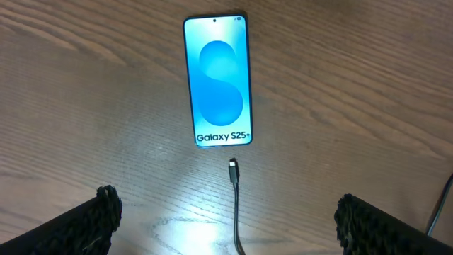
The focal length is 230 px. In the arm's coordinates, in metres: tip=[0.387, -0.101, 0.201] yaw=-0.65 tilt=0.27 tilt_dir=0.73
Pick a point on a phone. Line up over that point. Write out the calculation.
Phone: at (216, 34)
Where the gripper would land: (218, 125)
Gap right in the image ≈ -0.004 m
Gap up in the image ≈ 0.108 m
Image right, in the arm's axes = (cos(yaw), sin(yaw)) = (cos(-0.65), sin(-0.65)) = (0.796, -0.605)
Image up, in the arm's axes = (-sin(yaw), cos(yaw)) = (0.605, 0.796)
Move = gap right × image right + gap up × image up = -0.004 × (0.796, -0.605) + 0.108 × (0.605, 0.796) = (0.062, 0.088) m
Goal = tip + move = (0.387, -0.101) + (0.062, 0.088) = (0.449, -0.013) m
Length of the move = √(0.062² + 0.088²) = 0.108 m
Lined up to begin with (within 0.02 m)? 0.108 ≥ 0.02, so no
